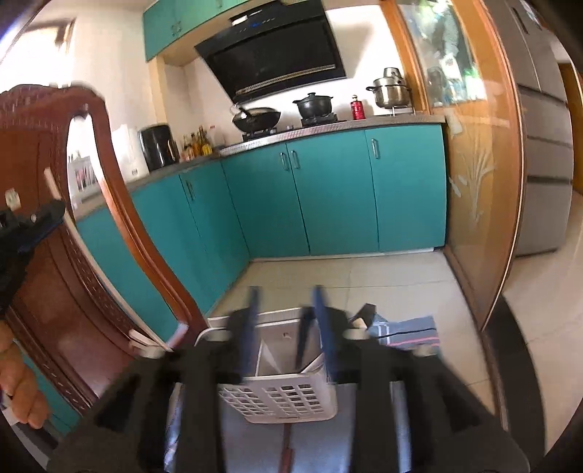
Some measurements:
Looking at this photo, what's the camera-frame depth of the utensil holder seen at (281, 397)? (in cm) 19.6 centimeters
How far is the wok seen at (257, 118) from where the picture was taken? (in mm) 1219 millimeters
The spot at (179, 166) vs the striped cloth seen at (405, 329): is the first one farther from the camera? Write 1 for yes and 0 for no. 1
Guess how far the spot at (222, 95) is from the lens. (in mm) 1505 millimeters
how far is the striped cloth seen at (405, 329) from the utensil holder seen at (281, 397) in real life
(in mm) 230 millimeters
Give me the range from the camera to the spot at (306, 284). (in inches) 47.7 inches
